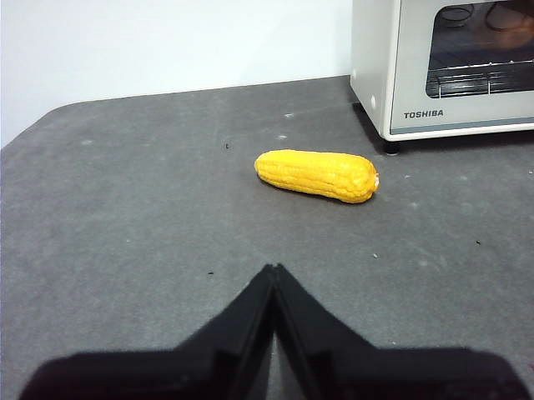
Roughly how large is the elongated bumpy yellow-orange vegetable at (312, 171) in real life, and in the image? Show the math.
Actual size ~ 13.2 cm
Opposite edges: (254, 162), (378, 183)
Size in the image = sqrt((378 - 254)**2 + (183 - 162)**2) = 126 px
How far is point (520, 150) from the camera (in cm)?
42.6
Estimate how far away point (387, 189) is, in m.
0.383
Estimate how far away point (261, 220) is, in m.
0.357
